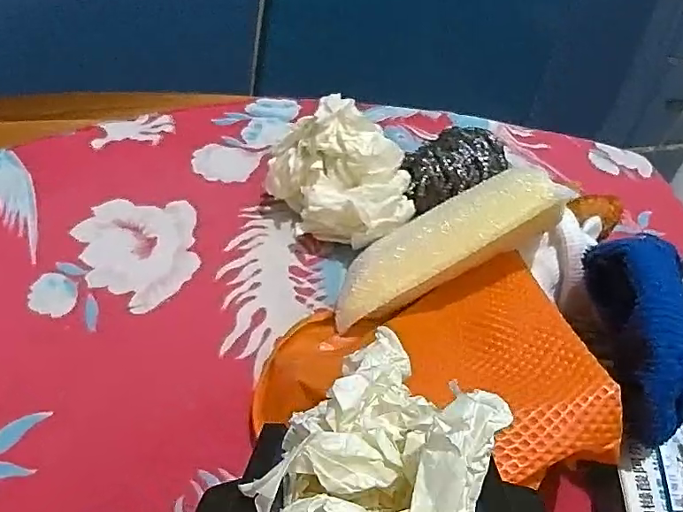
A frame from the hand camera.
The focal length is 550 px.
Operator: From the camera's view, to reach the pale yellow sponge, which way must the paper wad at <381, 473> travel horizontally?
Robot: Right.
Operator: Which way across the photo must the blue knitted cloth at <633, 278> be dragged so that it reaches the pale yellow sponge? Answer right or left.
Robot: Left.
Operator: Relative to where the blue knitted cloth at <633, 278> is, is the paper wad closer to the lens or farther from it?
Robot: Closer.
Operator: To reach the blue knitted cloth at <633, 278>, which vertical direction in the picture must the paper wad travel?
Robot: Up.
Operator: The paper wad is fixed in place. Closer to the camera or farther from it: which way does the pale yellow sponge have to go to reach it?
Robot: Closer.
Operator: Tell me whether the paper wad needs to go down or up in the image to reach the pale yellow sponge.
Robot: Up.
